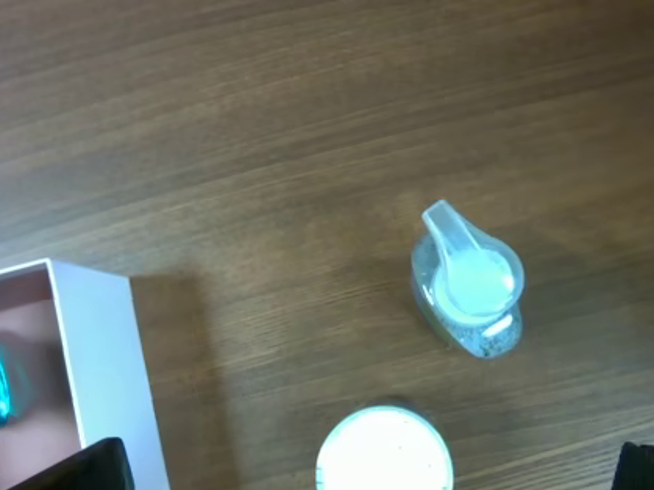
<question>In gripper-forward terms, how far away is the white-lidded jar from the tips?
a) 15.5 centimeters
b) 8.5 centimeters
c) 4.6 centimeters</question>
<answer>a</answer>
